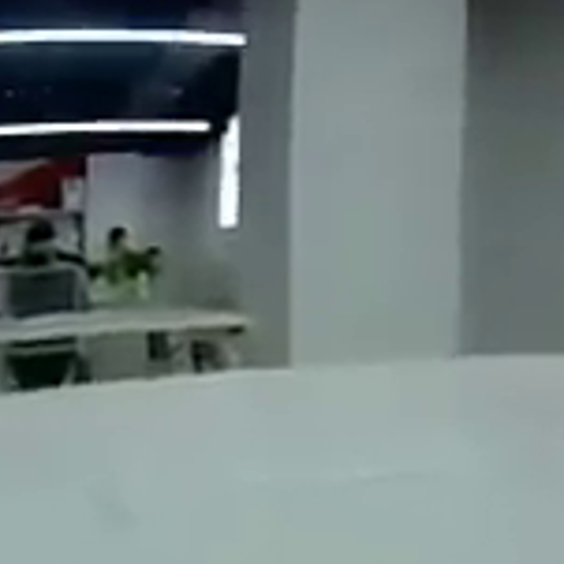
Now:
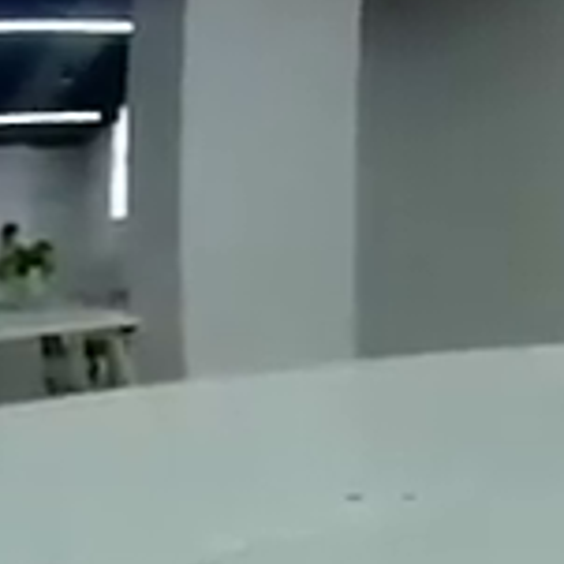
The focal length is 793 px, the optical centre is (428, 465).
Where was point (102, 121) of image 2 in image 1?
[212, 131]
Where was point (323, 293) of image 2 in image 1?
[427, 302]
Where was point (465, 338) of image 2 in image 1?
out of view
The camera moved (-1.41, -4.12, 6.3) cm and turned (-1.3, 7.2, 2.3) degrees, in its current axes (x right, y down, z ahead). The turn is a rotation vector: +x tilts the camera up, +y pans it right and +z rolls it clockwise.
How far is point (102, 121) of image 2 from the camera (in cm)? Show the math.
Same point in image 1: (212, 131)
Lens distortion: too large to triangulate
Depth ≈ 492.2 cm
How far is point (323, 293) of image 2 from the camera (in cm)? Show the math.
Same point in image 1: (427, 302)
Lens distortion: small
Without the rotation = (427, 302) rotated by (1.3, -7.2, -2.3) degrees = (320, 284)
Parallax in y = 284 − 293 = -9 px, too small to triangulate
Depth ≈ 273.8 cm
